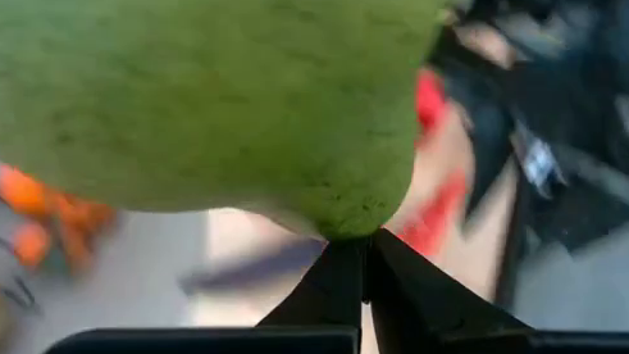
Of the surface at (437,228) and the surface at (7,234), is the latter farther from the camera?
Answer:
No.
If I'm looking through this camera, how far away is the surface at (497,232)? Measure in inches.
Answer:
19.2 inches.
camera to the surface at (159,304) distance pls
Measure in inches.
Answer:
13.2 inches.
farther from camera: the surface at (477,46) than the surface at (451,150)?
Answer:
Yes.
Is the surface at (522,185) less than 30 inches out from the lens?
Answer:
Yes.
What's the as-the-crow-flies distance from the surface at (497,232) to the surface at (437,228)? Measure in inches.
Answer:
5.3 inches.
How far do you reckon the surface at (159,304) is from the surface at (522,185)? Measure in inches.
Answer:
18.2 inches.
